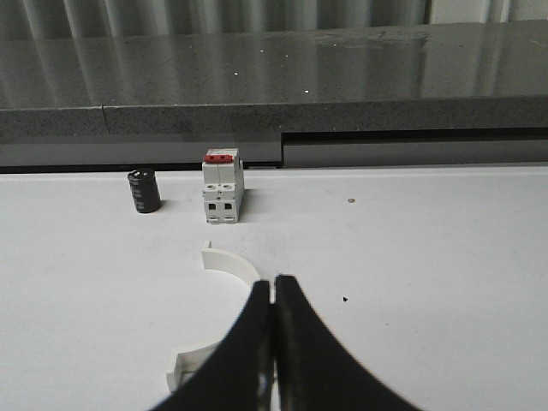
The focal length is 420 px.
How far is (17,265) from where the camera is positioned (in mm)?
426

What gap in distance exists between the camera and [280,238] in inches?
17.40

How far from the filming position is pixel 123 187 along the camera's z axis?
559mm

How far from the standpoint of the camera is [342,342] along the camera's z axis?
32.0cm

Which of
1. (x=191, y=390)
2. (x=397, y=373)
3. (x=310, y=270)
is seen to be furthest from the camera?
(x=310, y=270)

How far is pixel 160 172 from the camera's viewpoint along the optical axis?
1.948 feet

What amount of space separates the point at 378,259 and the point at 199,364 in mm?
193

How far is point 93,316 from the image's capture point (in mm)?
358

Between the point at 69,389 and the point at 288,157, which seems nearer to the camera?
the point at 69,389

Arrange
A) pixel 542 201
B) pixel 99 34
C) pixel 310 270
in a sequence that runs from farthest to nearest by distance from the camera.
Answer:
1. pixel 99 34
2. pixel 542 201
3. pixel 310 270

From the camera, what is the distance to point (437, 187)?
0.514 metres

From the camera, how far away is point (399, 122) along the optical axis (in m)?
0.520

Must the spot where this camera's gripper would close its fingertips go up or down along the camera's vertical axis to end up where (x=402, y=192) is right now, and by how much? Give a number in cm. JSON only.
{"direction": "up", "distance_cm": 3.6}

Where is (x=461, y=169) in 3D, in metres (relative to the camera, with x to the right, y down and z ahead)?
(0.247, -0.035, 0.553)

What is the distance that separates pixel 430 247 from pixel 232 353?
374 mm

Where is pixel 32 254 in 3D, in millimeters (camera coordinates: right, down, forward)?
(-247, 61, 441)

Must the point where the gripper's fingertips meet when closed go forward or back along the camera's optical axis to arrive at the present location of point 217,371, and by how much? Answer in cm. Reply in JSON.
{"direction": "back", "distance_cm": 4.5}

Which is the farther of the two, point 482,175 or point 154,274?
point 482,175

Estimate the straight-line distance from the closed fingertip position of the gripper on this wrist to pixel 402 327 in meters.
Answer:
0.246

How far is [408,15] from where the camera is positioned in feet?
3.261

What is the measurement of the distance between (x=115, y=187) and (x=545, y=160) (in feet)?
1.864

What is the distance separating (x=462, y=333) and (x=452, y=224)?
0.499ft

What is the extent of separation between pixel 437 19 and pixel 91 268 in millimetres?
943

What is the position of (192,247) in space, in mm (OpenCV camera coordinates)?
(-82, 53, 437)

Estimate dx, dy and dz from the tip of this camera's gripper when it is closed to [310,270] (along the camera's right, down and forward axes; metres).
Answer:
(0.034, 0.038, 0.278)

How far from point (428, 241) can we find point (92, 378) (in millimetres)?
321
